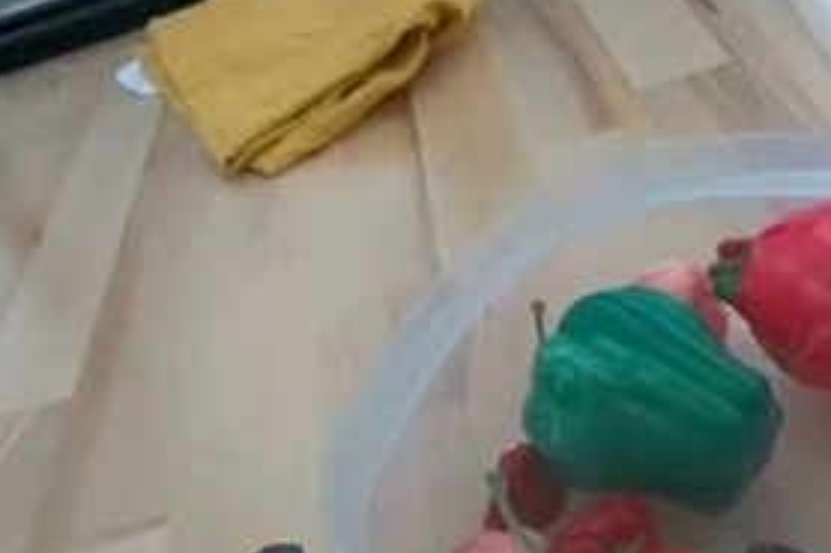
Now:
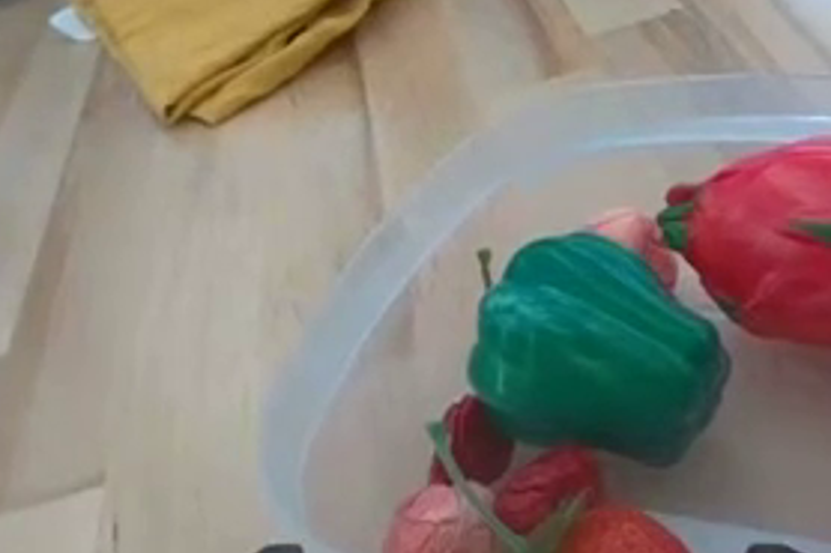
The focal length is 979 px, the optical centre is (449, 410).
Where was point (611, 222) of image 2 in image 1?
[662, 275]
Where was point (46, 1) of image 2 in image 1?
[112, 57]
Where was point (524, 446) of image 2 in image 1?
[578, 494]
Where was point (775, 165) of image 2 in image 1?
[826, 221]
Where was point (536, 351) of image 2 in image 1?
[590, 400]
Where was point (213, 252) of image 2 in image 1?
[272, 300]
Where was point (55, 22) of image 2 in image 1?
[120, 77]
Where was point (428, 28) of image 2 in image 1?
[480, 82]
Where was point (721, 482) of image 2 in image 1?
[775, 532]
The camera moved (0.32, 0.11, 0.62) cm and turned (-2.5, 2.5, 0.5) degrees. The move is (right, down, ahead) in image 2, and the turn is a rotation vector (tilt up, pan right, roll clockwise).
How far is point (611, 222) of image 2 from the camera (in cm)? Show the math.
Match in image 1: (662, 275)
Lens distortion: small
With the camera's turn undone = (662, 275) rotated by (2.5, -2.5, -0.5) degrees = (618, 231)
Disparity in y = 231 − 222 = 9 px, too small to triangulate
Depth by eye ≈ 24.7 cm
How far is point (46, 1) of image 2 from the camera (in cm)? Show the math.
Match in image 1: (112, 57)
Lens distortion: small
With the camera's turn undone = (112, 57) rotated by (2.5, -2.5, -0.5) degrees = (54, 5)
Disparity in x = 54 − 46 = 8 px, too small to triangulate
Depth by eye ≈ 60.5 cm
